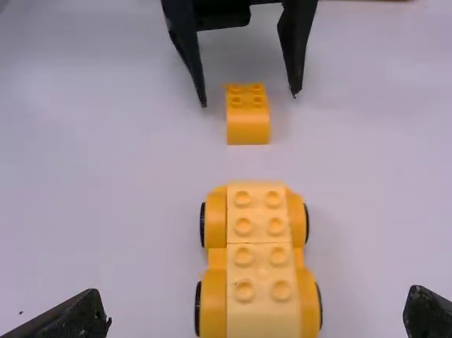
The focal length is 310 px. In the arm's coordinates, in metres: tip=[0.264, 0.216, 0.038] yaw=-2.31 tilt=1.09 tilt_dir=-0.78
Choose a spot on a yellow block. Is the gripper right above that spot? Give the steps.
Yellow block: at (247, 112)
Going straight down, the gripper lands at: (247, 335)
Error right in the picture ~ -0.001 m
Error up in the picture ~ 0.154 m
Picture right, in the arm's axes = (cos(yaw), sin(yaw)) = (cos(-2.31), sin(-2.31)) = (-0.674, -0.739)
Picture up, in the arm's axes = (-sin(yaw), cos(yaw)) = (0.739, -0.674)
Move = error right * picture right + error up * picture up = -0.001 * (-0.674, -0.739) + 0.154 * (0.739, -0.674) = (0.114, -0.103) m
Goal = tip + move = (0.264, 0.216) + (0.114, -0.103) = (0.378, 0.113) m
Distance to move = sqrt(0.114**2 + (-0.103)**2) = 0.154 m
Lined up (within 0.02 m)? 0.154 >= 0.02, so no
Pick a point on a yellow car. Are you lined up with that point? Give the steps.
Yellow car: at (257, 306)
Going straight down, the gripper lands at: (247, 335)
Error right in the picture ~ 0.005 m
Error up in the picture ~ 0.011 m
Picture right, in the arm's axes = (cos(yaw), sin(yaw)) = (cos(-2.31), sin(-2.31)) = (-0.674, -0.739)
Picture up, in the arm's axes = (-sin(yaw), cos(yaw)) = (0.739, -0.674)
Move = error right * picture right + error up * picture up = 0.005 * (-0.674, -0.739) + 0.011 * (0.739, -0.674) = (0.005, -0.011) m
Goal = tip + move = (0.264, 0.216) + (0.005, -0.011) = (0.269, 0.205) m
Distance to move = sqrt(0.005**2 + (-0.011)**2) = 0.012 m
Lined up (within 0.02 m)? 0.012 < 0.02, so yes
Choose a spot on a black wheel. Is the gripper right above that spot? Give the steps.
Black wheel: at (198, 287)
Going straight down, the gripper lands at: (247, 335)
Error right in the picture ~ -0.024 m
Error up in the picture ~ 0.024 m
Picture right, in the arm's axes = (cos(yaw), sin(yaw)) = (cos(-2.31), sin(-2.31)) = (-0.674, -0.739)
Picture up, in the arm's axes = (-sin(yaw), cos(yaw)) = (0.739, -0.674)
Move = error right * picture right + error up * picture up = -0.024 * (-0.674, -0.739) + 0.024 * (0.739, -0.674) = (0.034, 0.002) m
Goal = tip + move = (0.264, 0.216) + (0.034, 0.002) = (0.298, 0.218) m
Distance to move = sqrt(0.034**2 + 0.002**2) = 0.034 m
Lined up (within 0.02 m)? 0.034 >= 0.02, so no
